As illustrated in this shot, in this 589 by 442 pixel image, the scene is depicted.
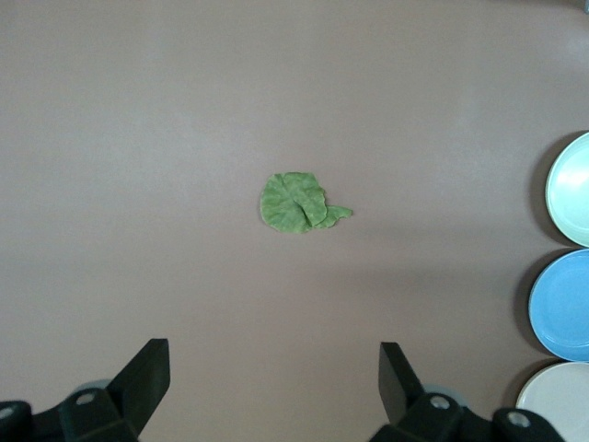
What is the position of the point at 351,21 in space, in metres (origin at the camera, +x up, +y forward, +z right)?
(0.328, 0.571, 0.087)

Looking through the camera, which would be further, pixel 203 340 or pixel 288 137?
pixel 203 340

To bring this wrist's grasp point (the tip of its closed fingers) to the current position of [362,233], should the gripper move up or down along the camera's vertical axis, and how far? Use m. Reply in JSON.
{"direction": "up", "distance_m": 0.048}

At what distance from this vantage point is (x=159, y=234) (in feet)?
1.995

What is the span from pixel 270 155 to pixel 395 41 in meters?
0.274

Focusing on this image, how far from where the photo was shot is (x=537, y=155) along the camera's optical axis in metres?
0.596

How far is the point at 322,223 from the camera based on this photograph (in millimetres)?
603

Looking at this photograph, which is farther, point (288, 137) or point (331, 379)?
point (331, 379)

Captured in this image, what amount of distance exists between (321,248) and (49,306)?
489 mm

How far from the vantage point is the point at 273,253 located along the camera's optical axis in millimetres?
613

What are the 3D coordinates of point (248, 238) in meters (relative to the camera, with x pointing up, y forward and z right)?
(-0.022, 0.610, -0.083)

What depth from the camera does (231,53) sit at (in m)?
0.576

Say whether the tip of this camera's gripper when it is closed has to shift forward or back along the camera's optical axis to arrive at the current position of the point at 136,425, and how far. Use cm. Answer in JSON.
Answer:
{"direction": "back", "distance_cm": 4.2}

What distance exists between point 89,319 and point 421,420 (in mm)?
672

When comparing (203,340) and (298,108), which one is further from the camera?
(203,340)

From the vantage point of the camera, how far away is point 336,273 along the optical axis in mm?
617

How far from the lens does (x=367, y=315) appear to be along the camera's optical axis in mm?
626

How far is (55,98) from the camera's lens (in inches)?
22.93

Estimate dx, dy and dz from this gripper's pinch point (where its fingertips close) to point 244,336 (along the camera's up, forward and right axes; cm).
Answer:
(-13.5, 46.5, -8.3)

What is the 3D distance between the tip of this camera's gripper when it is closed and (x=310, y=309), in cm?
46.9

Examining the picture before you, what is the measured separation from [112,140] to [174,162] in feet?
0.356

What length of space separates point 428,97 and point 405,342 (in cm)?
42.2

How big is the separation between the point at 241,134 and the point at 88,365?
49.2 cm

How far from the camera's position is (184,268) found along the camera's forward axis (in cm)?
61.5

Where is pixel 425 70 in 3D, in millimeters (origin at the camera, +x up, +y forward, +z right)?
(253, 580, 210)
